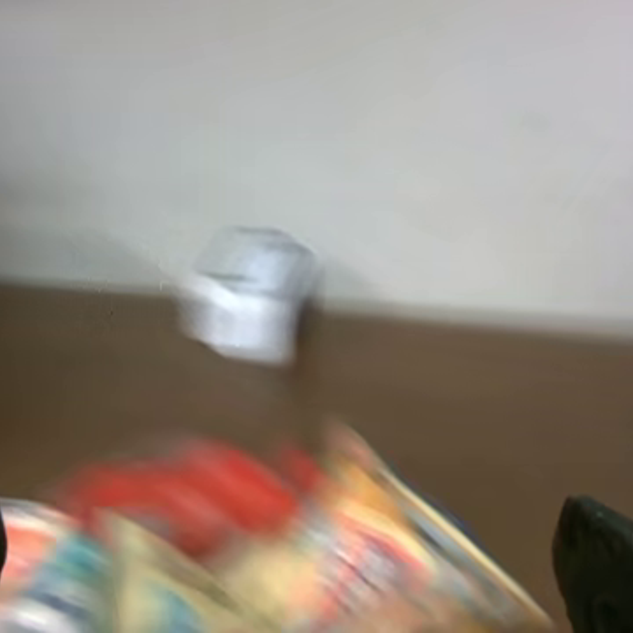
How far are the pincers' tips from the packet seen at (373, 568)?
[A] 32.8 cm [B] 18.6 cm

[B]

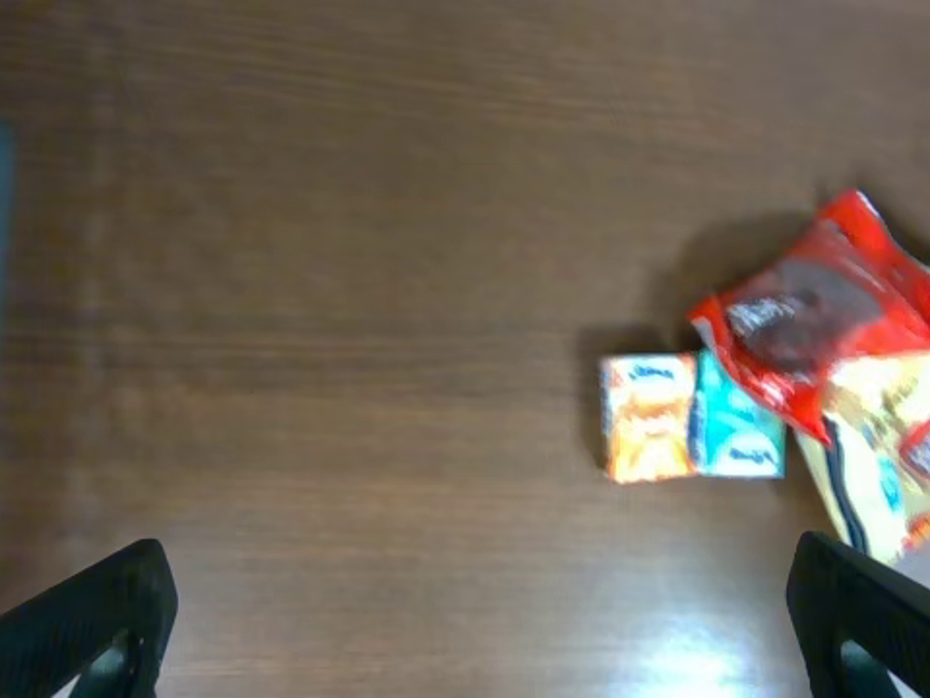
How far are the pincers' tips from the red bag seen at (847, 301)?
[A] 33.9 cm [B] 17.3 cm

[A]

